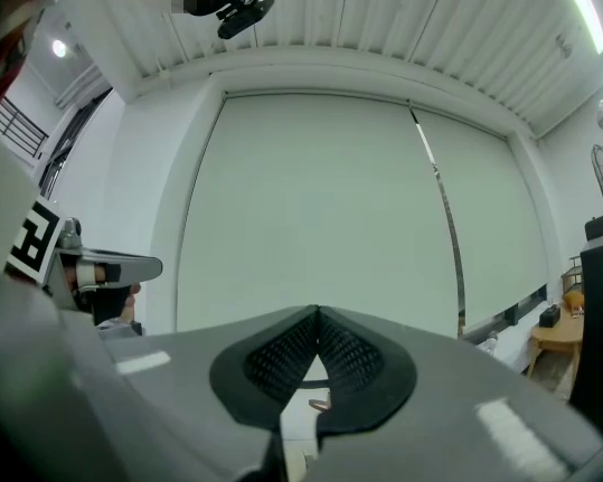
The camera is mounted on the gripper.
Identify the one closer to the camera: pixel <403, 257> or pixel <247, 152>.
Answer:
pixel <403, 257>
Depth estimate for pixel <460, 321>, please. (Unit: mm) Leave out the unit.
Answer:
776
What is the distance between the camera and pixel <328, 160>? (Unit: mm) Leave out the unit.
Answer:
992
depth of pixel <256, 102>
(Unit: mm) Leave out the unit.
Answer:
1121
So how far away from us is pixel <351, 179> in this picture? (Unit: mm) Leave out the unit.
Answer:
963
